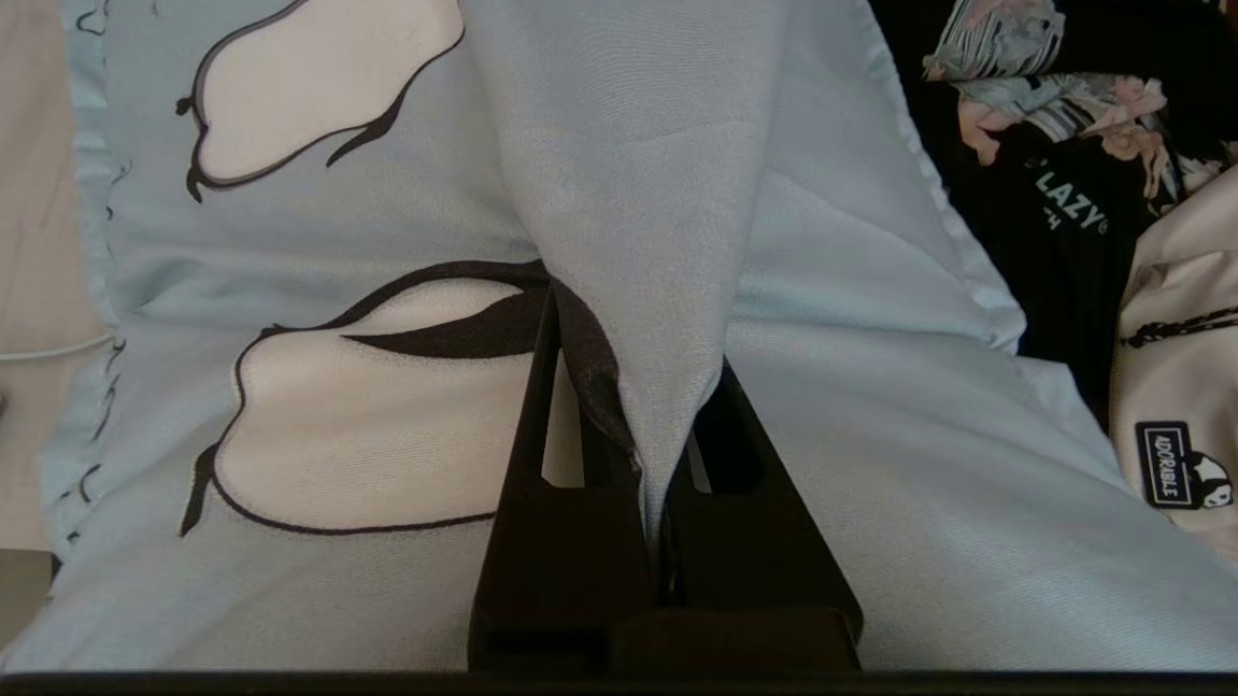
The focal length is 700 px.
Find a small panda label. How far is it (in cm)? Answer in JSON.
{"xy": [1187, 484], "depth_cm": 37.5}
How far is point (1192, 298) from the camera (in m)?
0.377
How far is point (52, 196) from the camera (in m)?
0.380
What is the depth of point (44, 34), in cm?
40.2
